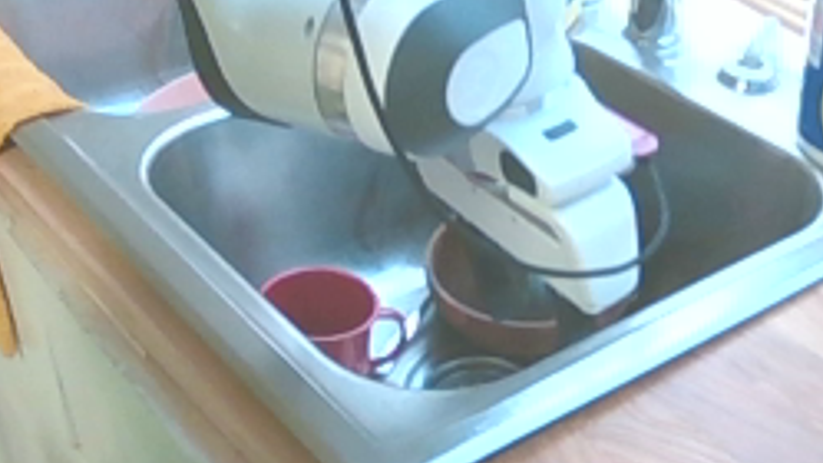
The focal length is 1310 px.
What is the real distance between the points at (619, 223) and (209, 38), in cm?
24.8
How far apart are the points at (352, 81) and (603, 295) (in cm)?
20.7
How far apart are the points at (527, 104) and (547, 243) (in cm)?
8.9
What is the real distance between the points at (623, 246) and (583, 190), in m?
0.042
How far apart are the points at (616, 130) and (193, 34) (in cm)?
23.7
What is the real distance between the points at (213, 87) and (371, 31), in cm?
11.0
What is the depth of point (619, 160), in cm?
73.7
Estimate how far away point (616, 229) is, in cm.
74.7
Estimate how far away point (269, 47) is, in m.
0.665
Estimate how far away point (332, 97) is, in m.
0.658
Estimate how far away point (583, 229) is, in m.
0.736
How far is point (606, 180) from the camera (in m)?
0.745
